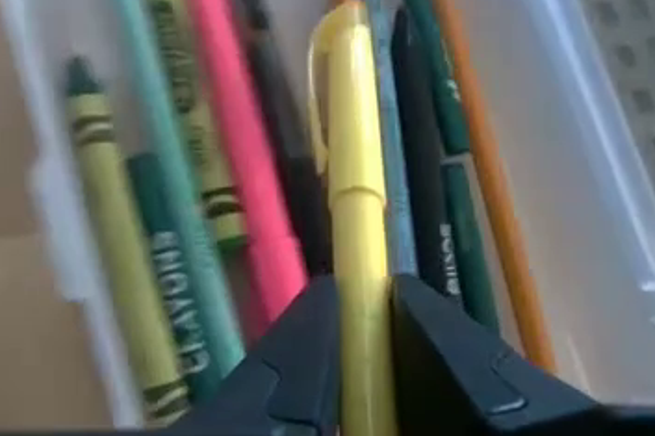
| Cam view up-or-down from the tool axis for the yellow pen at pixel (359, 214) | up |
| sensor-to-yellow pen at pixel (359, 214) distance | 10 cm |
